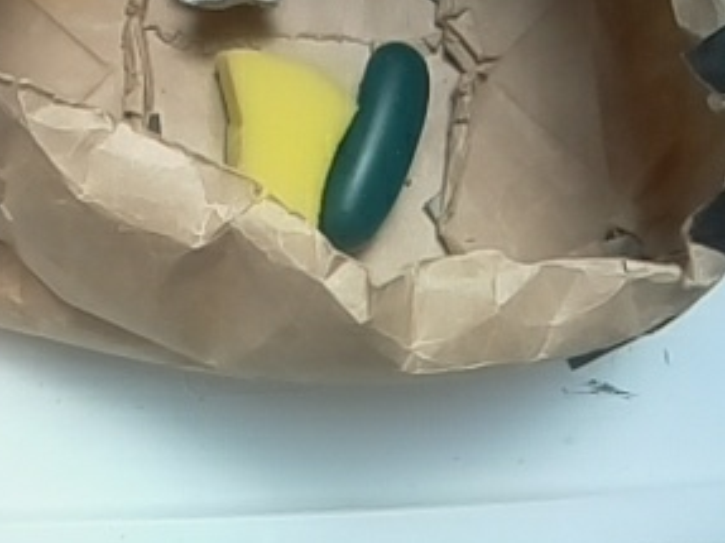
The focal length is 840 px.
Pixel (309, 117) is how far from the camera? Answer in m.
0.279 m
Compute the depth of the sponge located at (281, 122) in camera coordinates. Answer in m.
0.276 m
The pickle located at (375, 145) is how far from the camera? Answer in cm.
28.0 cm
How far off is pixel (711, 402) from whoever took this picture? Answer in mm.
321 mm
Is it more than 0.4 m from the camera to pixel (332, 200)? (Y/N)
N
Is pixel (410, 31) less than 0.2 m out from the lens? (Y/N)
N
